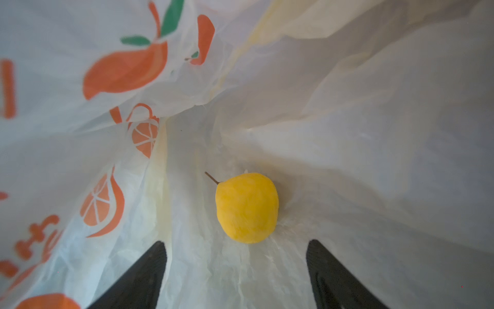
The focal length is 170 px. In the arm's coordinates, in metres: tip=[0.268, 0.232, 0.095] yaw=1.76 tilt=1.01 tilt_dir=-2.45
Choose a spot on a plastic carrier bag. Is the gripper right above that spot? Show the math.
Plastic carrier bag: at (347, 134)
Where the gripper would land: (288, 239)
Gap right in the picture ~ 0.062 m
Gap up in the picture ~ 0.079 m
Picture right, in the arm's axes = (cos(yaw), sin(yaw)) = (cos(1.76), sin(1.76)) = (-0.188, 0.982)
Picture up, in the arm's axes = (-sin(yaw), cos(yaw)) = (-0.982, -0.188)
Move = gap right * picture right + gap up * picture up = 0.062 * (-0.188, 0.982) + 0.079 * (-0.982, -0.188) = (-0.089, 0.046) m
New position = tip + move = (0.268, 0.232) + (-0.089, 0.046) = (0.179, 0.278) m
Distance to move = sqrt((-0.089)**2 + 0.046**2) = 0.100 m
Lined up (within 0.02 m)? 0.100 >= 0.02, so no
